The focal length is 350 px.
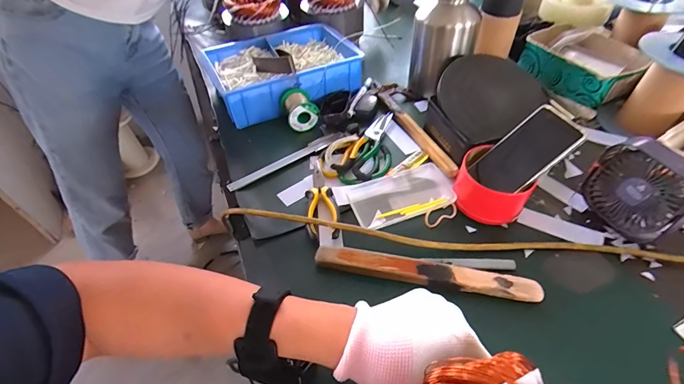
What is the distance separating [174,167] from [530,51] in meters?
1.095

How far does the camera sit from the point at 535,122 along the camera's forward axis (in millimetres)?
513

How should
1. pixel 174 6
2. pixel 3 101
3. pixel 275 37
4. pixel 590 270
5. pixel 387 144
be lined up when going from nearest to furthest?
pixel 590 270 < pixel 387 144 < pixel 275 37 < pixel 174 6 < pixel 3 101

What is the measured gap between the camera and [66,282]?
284 mm

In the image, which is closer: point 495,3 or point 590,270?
point 590,270

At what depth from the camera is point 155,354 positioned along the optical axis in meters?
0.301

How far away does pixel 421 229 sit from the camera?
514mm

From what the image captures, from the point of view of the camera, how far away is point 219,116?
29.75 inches

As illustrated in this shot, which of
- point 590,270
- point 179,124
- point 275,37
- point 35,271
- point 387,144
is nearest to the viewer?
point 35,271

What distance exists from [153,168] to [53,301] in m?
1.624

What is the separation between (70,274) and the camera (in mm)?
288

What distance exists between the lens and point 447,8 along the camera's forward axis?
652 millimetres

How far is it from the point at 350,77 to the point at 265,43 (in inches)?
8.29

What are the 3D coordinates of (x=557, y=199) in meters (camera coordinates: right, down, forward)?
(0.341, 0.013, 0.556)

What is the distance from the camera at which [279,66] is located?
71.0 centimetres

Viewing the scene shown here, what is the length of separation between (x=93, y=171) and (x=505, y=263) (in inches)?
38.71

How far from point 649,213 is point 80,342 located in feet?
2.148

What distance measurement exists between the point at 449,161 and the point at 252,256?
1.135 feet

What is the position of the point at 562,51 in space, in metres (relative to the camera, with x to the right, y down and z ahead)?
(0.485, -0.310, 0.777)

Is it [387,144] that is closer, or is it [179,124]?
[387,144]

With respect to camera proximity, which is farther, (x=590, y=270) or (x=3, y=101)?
(x=3, y=101)

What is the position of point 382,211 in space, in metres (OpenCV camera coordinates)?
(0.061, 0.029, 0.535)

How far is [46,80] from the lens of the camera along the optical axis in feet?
2.744
